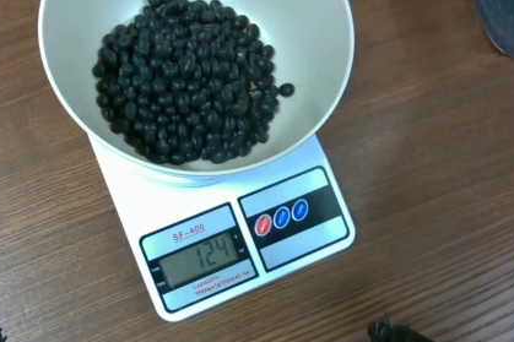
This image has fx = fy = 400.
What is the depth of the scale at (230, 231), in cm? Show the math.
True size ≈ 15.0 cm
Edges: (127, 233), (324, 154)
Size in the image = sqrt((324 - 127)^2 + (233 - 154)^2) = 212 px
Depth = focal length * true size / size in the image = 400 * 15.0 / 212 = 28.3 cm
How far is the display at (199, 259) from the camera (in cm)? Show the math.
True size ≈ 5.1 cm
Edges: (165, 274), (234, 245)
Size in the image = sqrt((234 - 165)^2 + (274 - 245)^2) = 75 px
Depth = focal length * true size / size in the image = 400 * 5.1 / 75 = 27.2 cm
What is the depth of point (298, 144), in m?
0.203
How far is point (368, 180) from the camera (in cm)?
30.9
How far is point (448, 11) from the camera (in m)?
0.343
